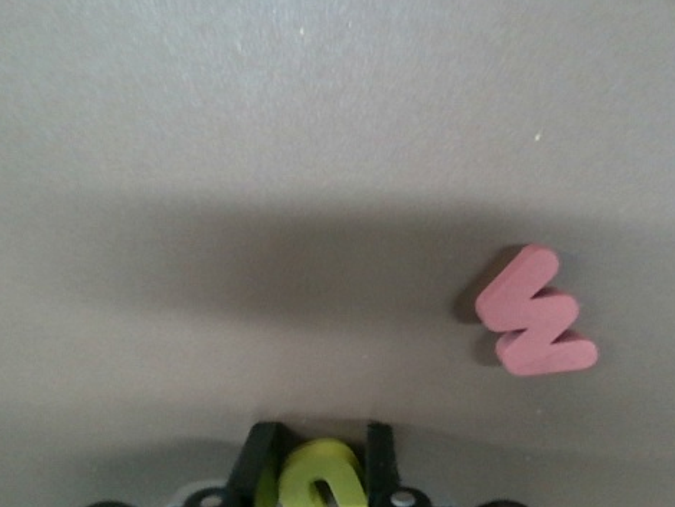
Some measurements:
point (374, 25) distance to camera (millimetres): 135
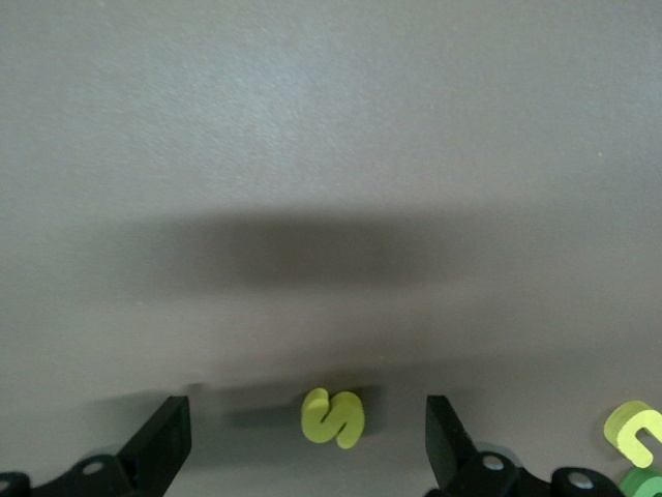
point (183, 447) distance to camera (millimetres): 144
